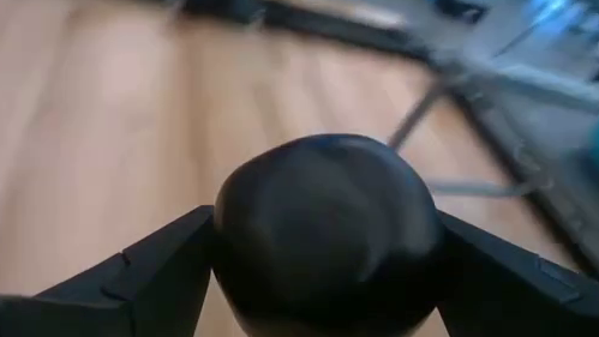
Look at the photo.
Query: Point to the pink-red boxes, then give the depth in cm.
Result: Not in the image
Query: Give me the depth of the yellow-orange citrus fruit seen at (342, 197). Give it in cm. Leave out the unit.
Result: Not in this picture
Query: I need to know which of the surface at (363, 114) and the surface at (396, 289) is farther from the camera.
Result: surface at (363, 114)
Query: Depth reading at the surface at (323, 334), in cm? Leave out the unit.
Result: 8.0
